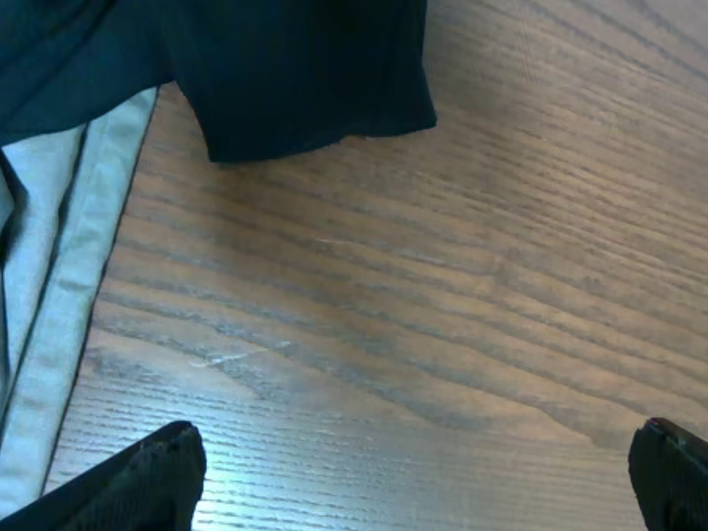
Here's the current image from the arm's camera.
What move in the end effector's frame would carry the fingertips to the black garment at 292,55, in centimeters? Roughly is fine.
The TCP reaches the black garment at 292,55 after a tool-frame translation of 5 centimeters left, 6 centimeters up and 13 centimeters forward.

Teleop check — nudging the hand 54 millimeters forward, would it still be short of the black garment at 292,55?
yes

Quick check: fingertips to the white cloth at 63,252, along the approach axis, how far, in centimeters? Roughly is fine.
In the pointing direction, the distance still to close between the jaws and the white cloth at 63,252 is 9 centimeters.

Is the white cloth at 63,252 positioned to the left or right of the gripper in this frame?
To grasp the white cloth at 63,252, the jaws have to slide left.

